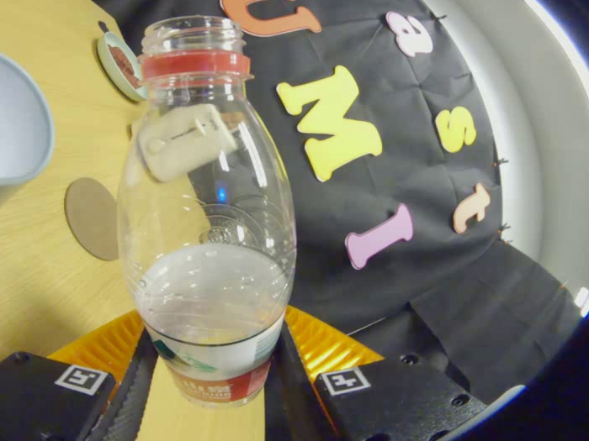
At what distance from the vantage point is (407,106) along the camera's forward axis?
0.810 meters

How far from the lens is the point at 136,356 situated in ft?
0.268

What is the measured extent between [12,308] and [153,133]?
151mm

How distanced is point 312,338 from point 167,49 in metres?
0.139

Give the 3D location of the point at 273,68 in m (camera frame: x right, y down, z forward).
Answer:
(-0.029, -0.496, 0.664)

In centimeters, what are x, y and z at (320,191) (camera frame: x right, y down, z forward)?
(8.0, -10.0, 82.2)

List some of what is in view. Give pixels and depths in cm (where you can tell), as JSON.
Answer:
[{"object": "small round dish", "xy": [119, 65]}, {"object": "red ring", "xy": [196, 64]}, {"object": "round brown coaster", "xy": [92, 217], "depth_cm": 20.4}, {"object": "label", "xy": [216, 359], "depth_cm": 9.3}, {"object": "table", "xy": [6, 293], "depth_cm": 8.2}, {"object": "bottle", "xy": [208, 208], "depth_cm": 7.5}]

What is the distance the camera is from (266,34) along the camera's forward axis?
606 mm

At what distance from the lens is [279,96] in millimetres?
699

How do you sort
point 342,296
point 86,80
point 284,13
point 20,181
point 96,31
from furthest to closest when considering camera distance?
point 342,296
point 284,13
point 96,31
point 86,80
point 20,181

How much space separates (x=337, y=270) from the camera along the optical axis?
904mm

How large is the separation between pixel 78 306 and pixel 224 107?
19.3cm

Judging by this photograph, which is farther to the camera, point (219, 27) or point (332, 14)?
point (332, 14)

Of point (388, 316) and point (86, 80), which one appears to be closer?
point (86, 80)

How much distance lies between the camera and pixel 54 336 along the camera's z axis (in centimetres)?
10.7

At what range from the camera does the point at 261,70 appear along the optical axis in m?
0.658

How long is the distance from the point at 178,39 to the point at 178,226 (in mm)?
67

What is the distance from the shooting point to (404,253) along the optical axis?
950 mm
